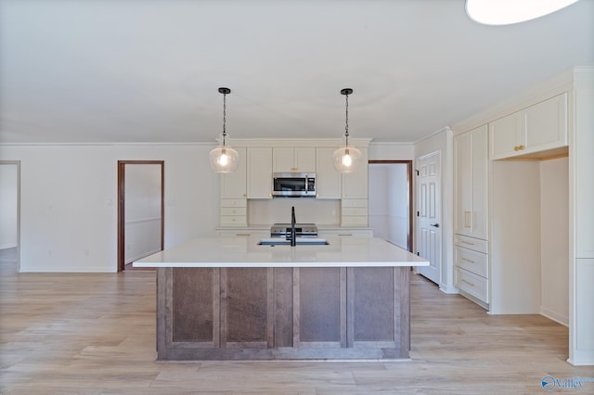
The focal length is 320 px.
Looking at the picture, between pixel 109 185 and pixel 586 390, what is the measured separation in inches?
253

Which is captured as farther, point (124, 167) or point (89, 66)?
point (124, 167)

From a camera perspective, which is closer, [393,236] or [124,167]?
[124,167]

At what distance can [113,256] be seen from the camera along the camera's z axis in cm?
554

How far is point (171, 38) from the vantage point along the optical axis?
198 centimetres

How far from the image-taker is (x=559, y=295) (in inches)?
128

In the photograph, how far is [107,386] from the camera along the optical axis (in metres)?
2.15

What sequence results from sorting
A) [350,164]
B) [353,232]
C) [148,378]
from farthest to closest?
[353,232] > [350,164] > [148,378]

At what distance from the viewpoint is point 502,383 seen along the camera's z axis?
216 cm

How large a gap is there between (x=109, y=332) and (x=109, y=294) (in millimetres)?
1394

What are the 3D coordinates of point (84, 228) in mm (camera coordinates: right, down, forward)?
(-3740, 548, 5559)

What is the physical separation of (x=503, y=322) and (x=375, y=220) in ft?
17.3

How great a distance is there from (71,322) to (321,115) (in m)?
3.50

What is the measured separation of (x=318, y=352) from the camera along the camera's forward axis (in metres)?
2.47

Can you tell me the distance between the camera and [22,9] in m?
1.71

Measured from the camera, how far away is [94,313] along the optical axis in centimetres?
350

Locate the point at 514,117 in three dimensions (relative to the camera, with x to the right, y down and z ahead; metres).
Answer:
(2.13, -0.79, 3.09)

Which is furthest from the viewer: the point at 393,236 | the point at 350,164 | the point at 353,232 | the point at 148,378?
the point at 393,236

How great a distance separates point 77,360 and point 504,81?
4.19m

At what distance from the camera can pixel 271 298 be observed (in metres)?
2.48

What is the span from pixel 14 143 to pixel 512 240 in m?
7.64

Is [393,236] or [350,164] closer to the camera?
[350,164]

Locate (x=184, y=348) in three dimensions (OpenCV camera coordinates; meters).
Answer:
(-0.88, 1.18, 2.46)
